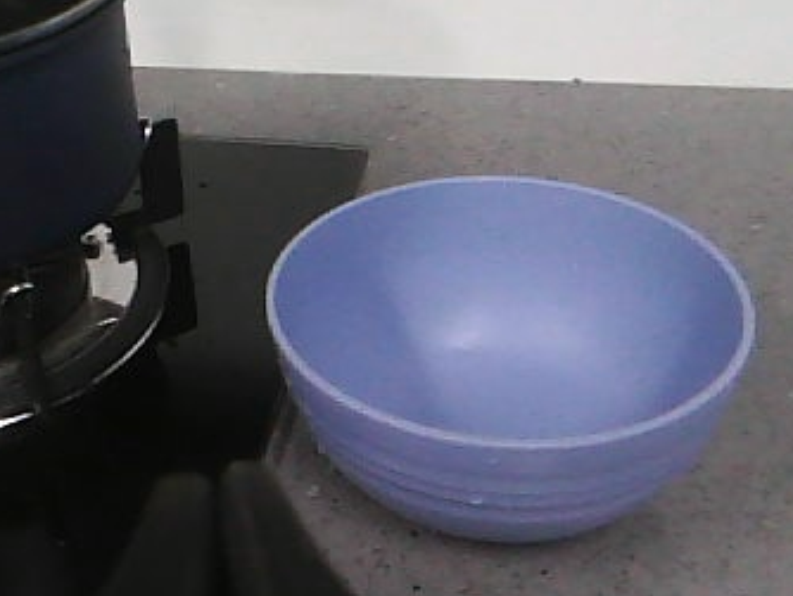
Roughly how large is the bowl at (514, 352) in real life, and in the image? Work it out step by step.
True size ≈ 13.2 cm
Edge pixels: (281, 358), (746, 358)
Size in pixels = 746 - 281 = 465 px
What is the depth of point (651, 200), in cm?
54.9
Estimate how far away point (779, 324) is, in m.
0.462
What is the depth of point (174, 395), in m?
0.450
